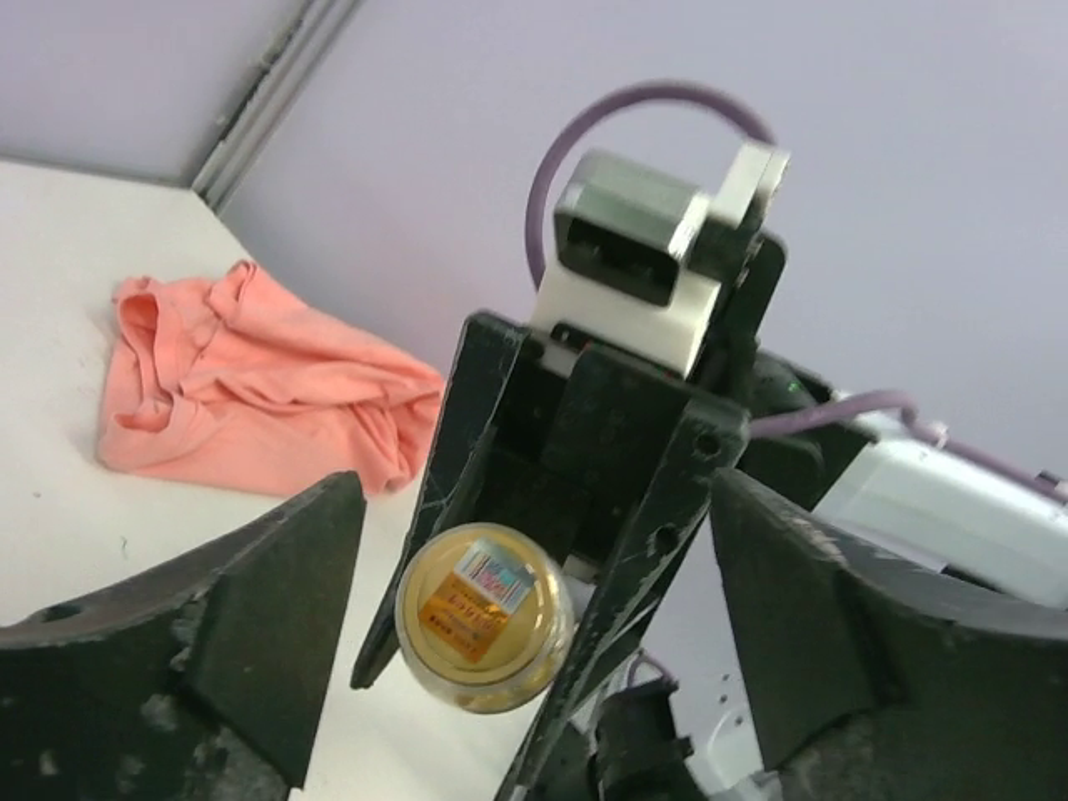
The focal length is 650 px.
**Question:** Tell me if the jar would slide into a 1.3 inches opening without touching the sides.
**Answer:** No

